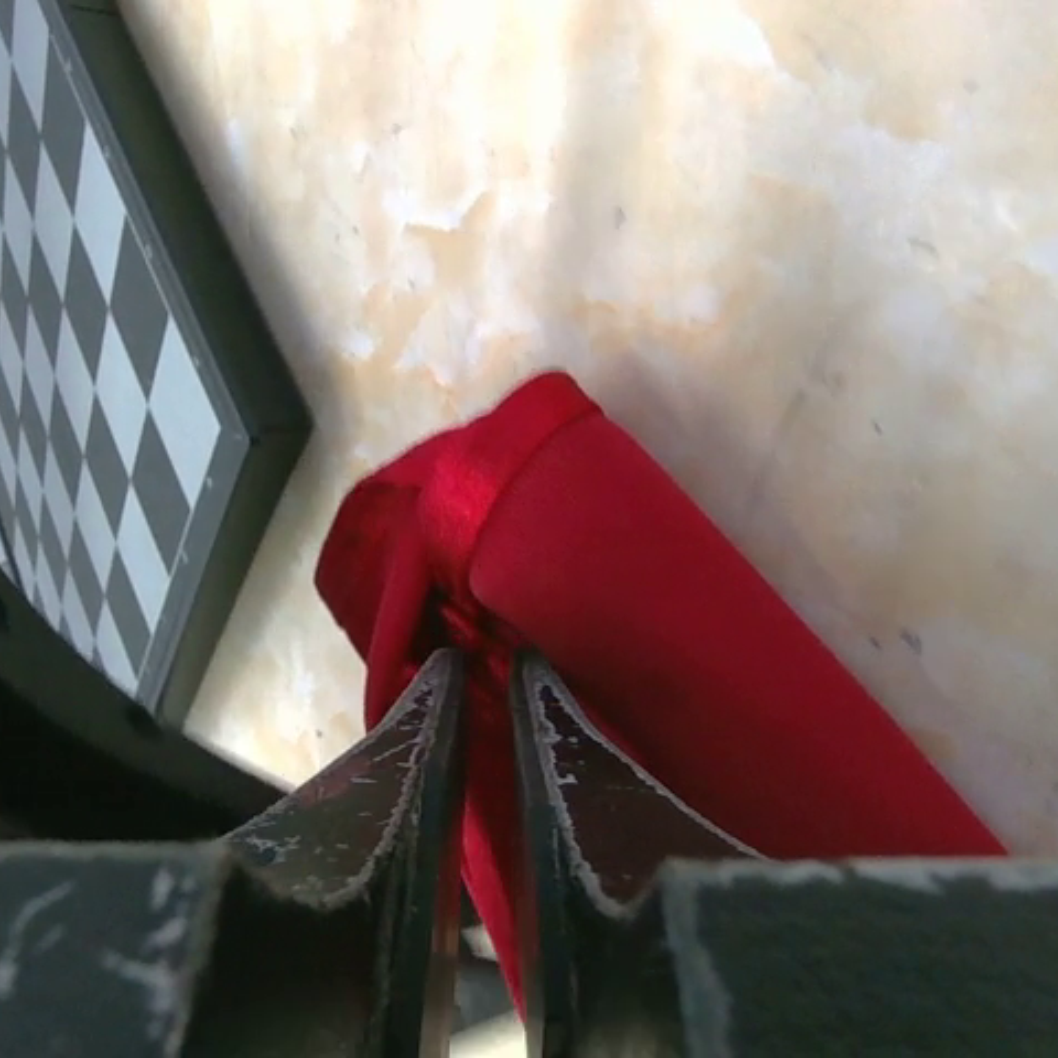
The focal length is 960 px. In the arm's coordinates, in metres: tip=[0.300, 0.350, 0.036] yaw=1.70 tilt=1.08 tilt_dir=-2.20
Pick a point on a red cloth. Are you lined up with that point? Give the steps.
Red cloth: pixel (523, 538)
Spot straight below the gripper: (488, 666)
Error right in the picture ≈ 0.012 m
Error up in the picture ≈ 0.024 m
Picture right, in the arm's axes = (cos(yaw), sin(yaw)) = (cos(1.70), sin(1.70)) = (-0.129, 0.992)
Picture up, in the arm's axes = (-sin(yaw), cos(yaw)) = (-0.992, -0.129)
Move = error right × picture right + error up × picture up = 0.012 × (-0.129, 0.992) + 0.024 × (-0.992, -0.129) = (-0.025, 0.009) m
Target = tip + move = (0.300, 0.350) + (-0.025, 0.009) = (0.275, 0.359) m
Length of the move = √((-0.025)² + 0.009²) = 0.027 m
Lined up (within 0.02 m)? 0.027 ≥ 0.02, so no
